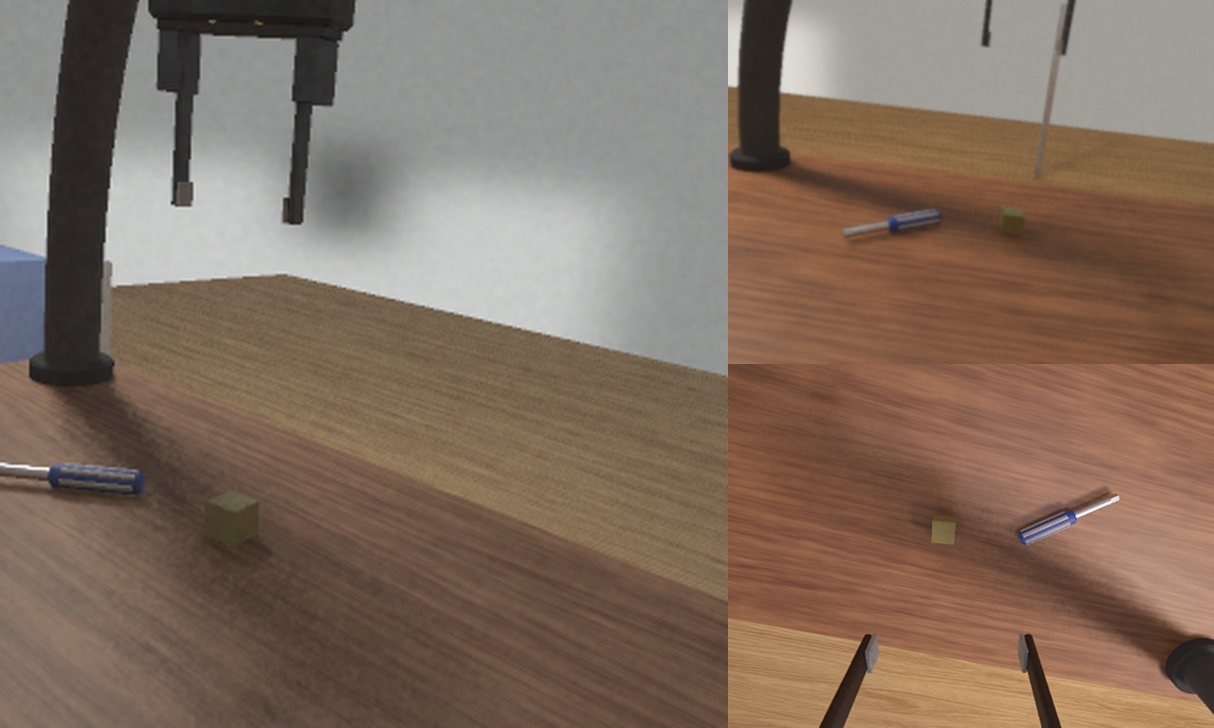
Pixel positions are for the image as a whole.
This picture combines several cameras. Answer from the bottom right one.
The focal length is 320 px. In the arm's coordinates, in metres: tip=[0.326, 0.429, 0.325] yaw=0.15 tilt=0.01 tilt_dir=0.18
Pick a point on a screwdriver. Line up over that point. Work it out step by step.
Screwdriver: at (1061, 521)
Spot straight below the gripper: (955, 529)
Gap right in the picture ~ 0.127 m
Gap up in the picture ~ 0.016 m
Picture right, in the arm's axes = (cos(yaw), sin(yaw)) = (cos(0.15), sin(0.15)) = (0.989, 0.149)
Picture up, in the arm's axes = (-sin(yaw), cos(yaw)) = (-0.149, 0.989)
Move = gap right * picture right + gap up * picture up = 0.127 * (0.989, 0.149) + 0.016 * (-0.149, 0.989) = (0.123, 0.035) m
Target = tip + move = (0.326, 0.429) + (0.123, 0.035) = (0.449, 0.464) m
Length of the move = sqrt(0.123**2 + 0.035**2) = 0.128 m
Lined up before moving (within 0.02 m)? 0.128 >= 0.02, so no
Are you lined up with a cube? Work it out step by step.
Cube: at (943, 529)
Spot straight below the gripper: (955, 529)
Gap right in the picture ~ -0.013 m
Gap up in the picture ~ 0.009 m
Picture right, in the arm's axes = (cos(yaw), sin(yaw)) = (cos(0.15), sin(0.15)) = (0.989, 0.149)
Picture up, in the arm's axes = (-sin(yaw), cos(yaw)) = (-0.149, 0.989)
Move = gap right * picture right + gap up * picture up = -0.013 * (0.989, 0.149) + 0.009 * (-0.149, 0.989) = (-0.014, 0.007) m
Target = tip + move = (0.326, 0.429) + (-0.014, 0.007) = (0.312, 0.436) m
Length of the move = sqrt((-0.014)**2 + 0.007**2) = 0.016 m
Lined up (within 0.02 m)? 0.016 < 0.02, so yes
